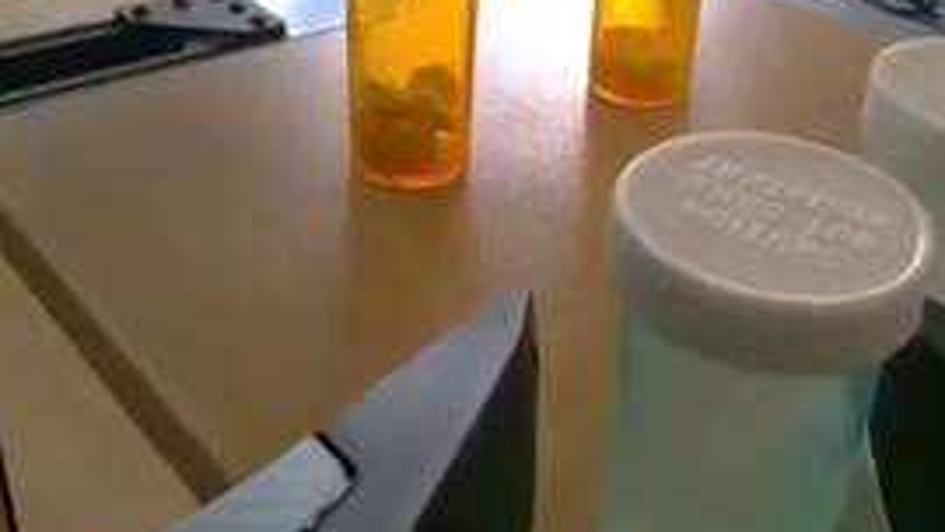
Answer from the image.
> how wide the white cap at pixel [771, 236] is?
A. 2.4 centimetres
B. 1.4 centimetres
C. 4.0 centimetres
A
